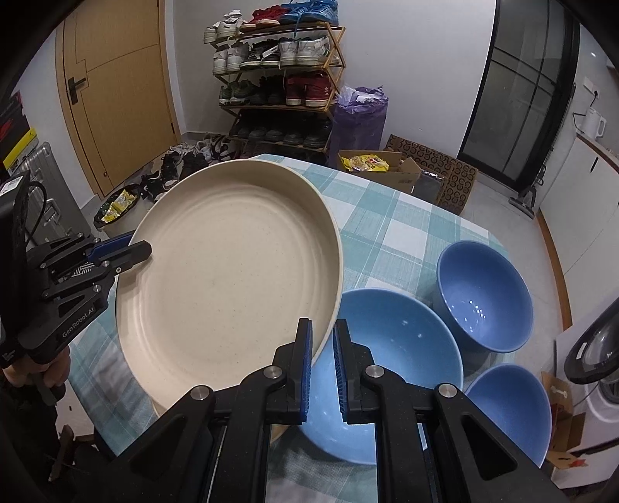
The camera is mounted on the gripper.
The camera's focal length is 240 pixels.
(1) Tell me the distance from the viewpoint to the point at (448, 122).
Solution: 0.867 meters
(2) Say the depth of the large bowl at (395, 360).
Solution: 0.258 meters
(3) Estimate the distance between the camera and the medium bowl at (483, 294).
Solution: 0.311 meters
(4) In three-dimensional space, how far apart are the medium bowl at (483, 294) and the large bowl at (395, 360)?
Solution: 0.191 meters
(5) Is the point at (316, 428) nearer the camera than the point at (151, 98) is? True or false?
Solution: True
(6) Distance of the point at (331, 229) from the lens?
Solution: 0.147 meters
